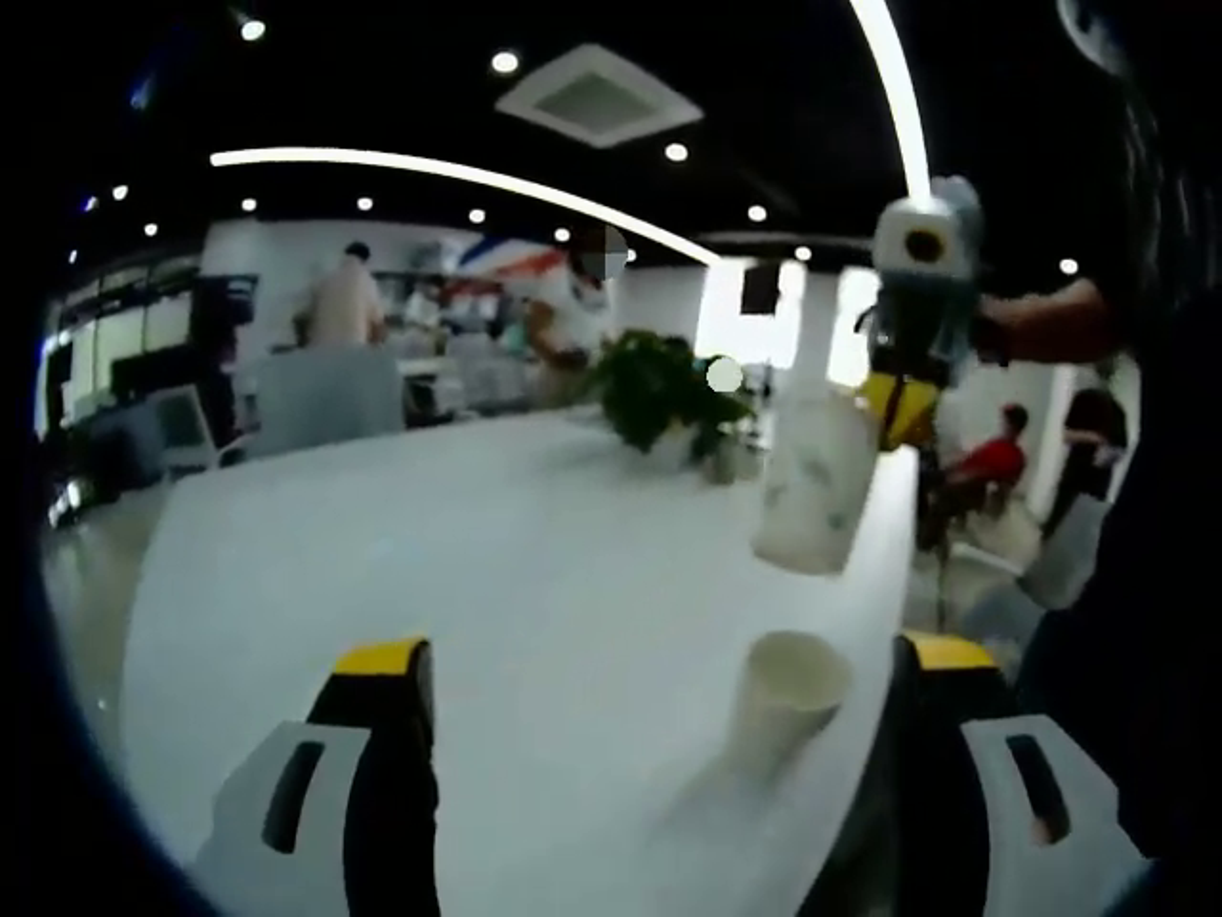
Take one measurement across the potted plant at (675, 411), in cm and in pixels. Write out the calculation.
True size ~ 32.7 cm
Opposite edges: (610, 346), (714, 450)
Size in the image = sqrt((714 - 610)**2 + (450 - 346)**2) = 147 px
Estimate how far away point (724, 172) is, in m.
3.163
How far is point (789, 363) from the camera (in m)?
5.232
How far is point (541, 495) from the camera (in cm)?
71.0
